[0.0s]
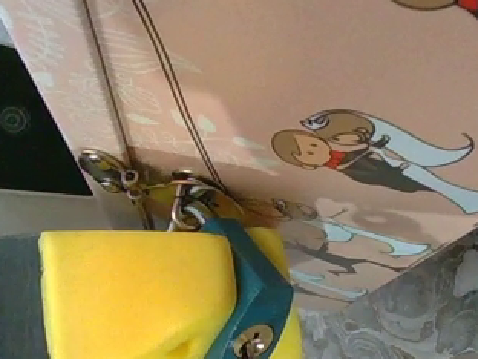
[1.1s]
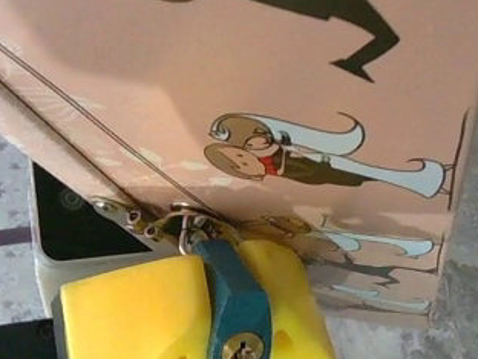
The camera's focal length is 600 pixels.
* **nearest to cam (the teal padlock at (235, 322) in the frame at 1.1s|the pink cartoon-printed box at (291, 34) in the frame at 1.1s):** the pink cartoon-printed box
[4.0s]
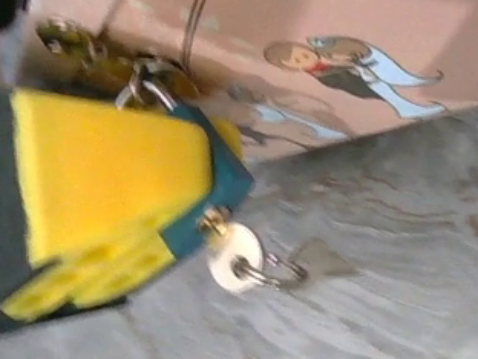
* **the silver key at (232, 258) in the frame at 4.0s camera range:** 12 cm
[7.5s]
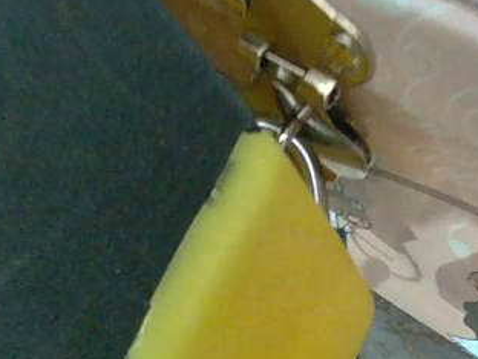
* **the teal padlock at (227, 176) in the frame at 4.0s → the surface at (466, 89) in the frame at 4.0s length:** 5 cm
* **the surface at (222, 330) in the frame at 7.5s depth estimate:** 6 cm
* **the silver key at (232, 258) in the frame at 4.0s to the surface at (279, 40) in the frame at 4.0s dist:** 4 cm
